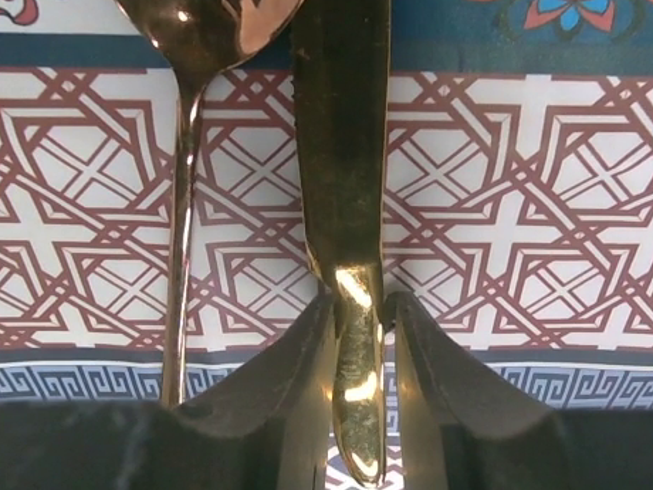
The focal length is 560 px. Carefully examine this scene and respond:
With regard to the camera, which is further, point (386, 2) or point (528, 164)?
point (528, 164)

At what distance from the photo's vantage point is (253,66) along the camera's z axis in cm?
11.1

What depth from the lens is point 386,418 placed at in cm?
17.5

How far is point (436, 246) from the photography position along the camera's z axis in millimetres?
137

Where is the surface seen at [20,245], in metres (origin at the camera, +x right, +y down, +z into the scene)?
(-0.076, 0.000, 0.142)

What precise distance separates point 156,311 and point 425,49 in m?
0.099

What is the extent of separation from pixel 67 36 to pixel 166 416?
9.8cm

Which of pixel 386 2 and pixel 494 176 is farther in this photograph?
pixel 494 176

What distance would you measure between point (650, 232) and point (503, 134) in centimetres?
5.0

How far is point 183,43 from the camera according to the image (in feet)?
0.332

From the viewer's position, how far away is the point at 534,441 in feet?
0.113

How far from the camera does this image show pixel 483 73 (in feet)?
0.356

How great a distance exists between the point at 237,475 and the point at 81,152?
97 millimetres

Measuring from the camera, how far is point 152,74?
113 millimetres

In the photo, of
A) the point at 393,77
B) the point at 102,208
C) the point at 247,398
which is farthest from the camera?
the point at 102,208

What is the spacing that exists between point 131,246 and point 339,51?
73 millimetres

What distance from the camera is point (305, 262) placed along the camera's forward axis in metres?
0.142

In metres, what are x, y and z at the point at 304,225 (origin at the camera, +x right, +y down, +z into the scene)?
(-0.005, -0.005, 0.130)

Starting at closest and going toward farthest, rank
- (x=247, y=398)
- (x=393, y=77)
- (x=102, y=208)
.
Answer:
(x=247, y=398)
(x=393, y=77)
(x=102, y=208)

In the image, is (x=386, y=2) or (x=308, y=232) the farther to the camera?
(x=308, y=232)

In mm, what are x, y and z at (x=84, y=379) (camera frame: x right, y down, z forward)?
(-74, 41, 175)

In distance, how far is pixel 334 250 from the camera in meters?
0.132

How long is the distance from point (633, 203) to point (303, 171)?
0.257 feet
